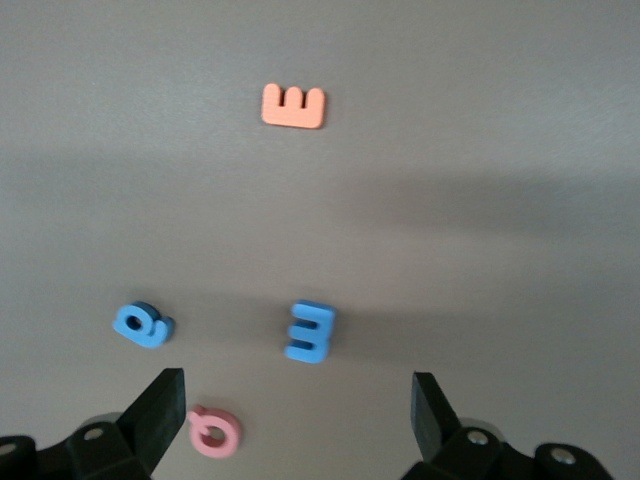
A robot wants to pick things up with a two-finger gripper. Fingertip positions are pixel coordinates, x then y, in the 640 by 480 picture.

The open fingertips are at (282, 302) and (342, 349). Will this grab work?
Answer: Yes

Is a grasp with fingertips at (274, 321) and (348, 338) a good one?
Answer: Yes

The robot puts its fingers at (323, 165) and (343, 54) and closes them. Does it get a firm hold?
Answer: No

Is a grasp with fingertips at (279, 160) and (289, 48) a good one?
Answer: Yes

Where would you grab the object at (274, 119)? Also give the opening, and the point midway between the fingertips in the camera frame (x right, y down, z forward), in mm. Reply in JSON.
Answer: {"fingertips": [[292, 147], [297, 66]], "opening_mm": 42, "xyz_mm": [-15, -74, 209]}

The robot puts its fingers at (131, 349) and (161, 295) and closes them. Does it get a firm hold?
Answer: Yes

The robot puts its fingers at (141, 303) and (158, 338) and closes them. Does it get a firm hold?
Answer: No

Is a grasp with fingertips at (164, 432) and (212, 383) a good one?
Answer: No

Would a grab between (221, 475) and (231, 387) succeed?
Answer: Yes

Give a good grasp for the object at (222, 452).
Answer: [[175, 409], [252, 449]]

